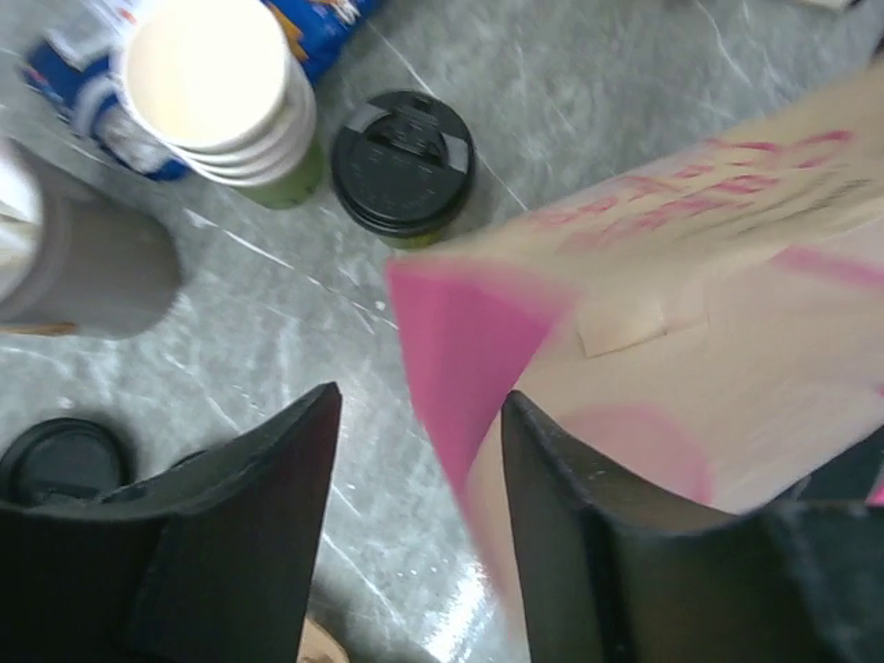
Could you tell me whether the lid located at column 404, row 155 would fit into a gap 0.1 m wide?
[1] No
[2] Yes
2
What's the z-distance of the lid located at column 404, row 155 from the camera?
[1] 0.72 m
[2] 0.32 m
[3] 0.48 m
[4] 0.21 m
2
